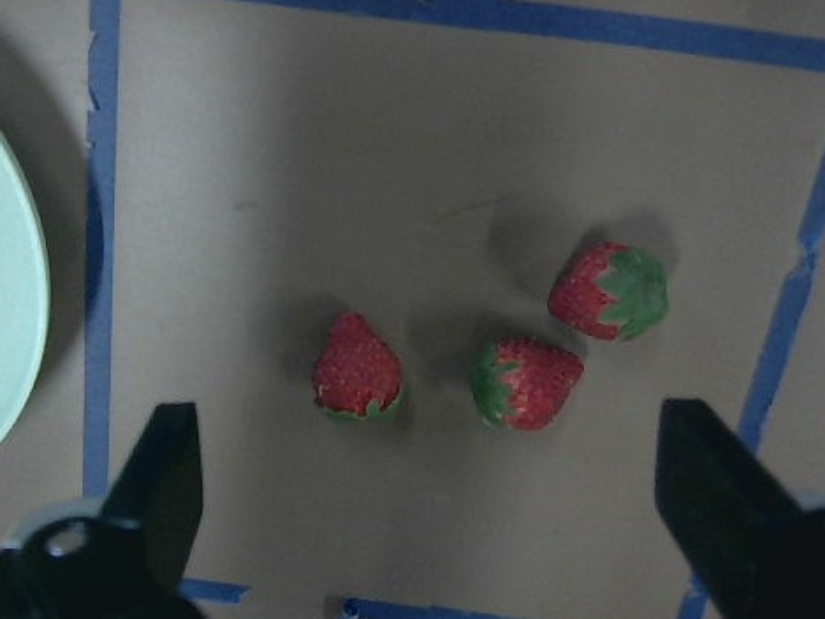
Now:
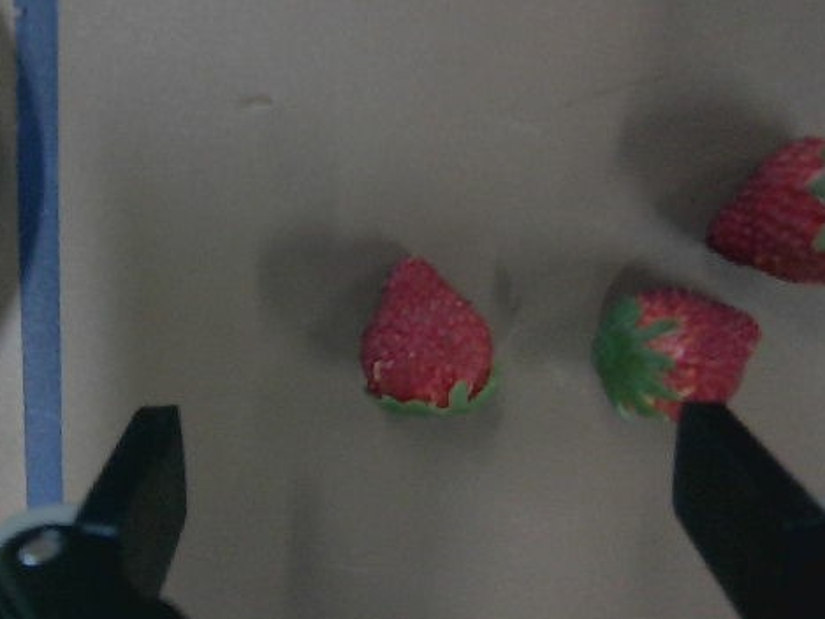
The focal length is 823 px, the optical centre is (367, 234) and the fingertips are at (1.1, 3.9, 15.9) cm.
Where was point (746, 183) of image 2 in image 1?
[564, 272]
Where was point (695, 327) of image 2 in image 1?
[528, 368]
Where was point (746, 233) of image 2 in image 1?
[565, 305]
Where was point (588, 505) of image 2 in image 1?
[470, 481]
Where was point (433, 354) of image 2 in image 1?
[356, 381]
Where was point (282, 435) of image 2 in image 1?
[260, 429]
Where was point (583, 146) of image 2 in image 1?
[464, 242]
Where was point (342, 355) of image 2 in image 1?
[301, 378]
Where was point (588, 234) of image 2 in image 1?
[469, 300]
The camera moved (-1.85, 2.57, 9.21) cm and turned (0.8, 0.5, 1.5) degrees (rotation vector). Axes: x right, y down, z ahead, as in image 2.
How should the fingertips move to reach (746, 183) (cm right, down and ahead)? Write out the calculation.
Match in image 1: (564, 272)
Lens distortion: small
With the camera's turn undone = (564, 272) rotated by (-0.8, -0.5, -1.5) degrees = (558, 278)
Parallax in x = 558 - 746 = -188 px
Pixels from centre = 558 - 367 = 191 px
Depth = (focal length * move right - pixels from centre * move ahead) / parallax = (823 * (-1.85) - 191 * 9.21) / (-188) = (-1522.55 - 1759.11) / (-188) = -3281.66 / (-188) = 17.5 cm
Right of the camera = (x - centre x) * depth / focal length = (746 - 367) * 17.5 / 823 = 8.1 cm
Down from the camera = (y - centre y) * depth / focal length = (183 - 234) * 17.5 / 823 = -1.1 cm
From the fingertips = (right, down, depth) - fingertips = (8.1, -1.1, 17.5) - (1.1, 3.9, 15.9) = (7.0, -5.0, 1.6) cm
Is that point where the fingertips would close? no
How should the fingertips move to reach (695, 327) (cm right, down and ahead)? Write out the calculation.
Match in image 1: (528, 368)
Lens distortion: small
With the camera's turn undone = (528, 368) rotated by (-0.8, -0.5, -1.5) degrees = (525, 375)
Parallax in x = 525 - 695 = -170 px
Pixels from centre = 525 - 367 = 158 px
Depth = (focal length * move right - pixels from centre * move ahead) / parallax = (823 * (-1.85) - 158 * 9.21) / (-170) = (-1522.55 - 1455.18) / (-170) = -2977.73 / (-170) = 17.5 cm
Right of the camera = (x - centre x) * depth / focal length = (695 - 367) * 17.5 / 823 = 7.0 cm
Down from the camera = (y - centre y) * depth / focal length = (327 - 234) * 17.5 / 823 = 2.0 cm
From the fingertips = (right, down, depth) - fingertips = (7.0, 2.0, 17.5) - (1.1, 3.9, 15.9) = (5.9, -1.9, 1.6) cm
Is that point where the fingertips would close? no
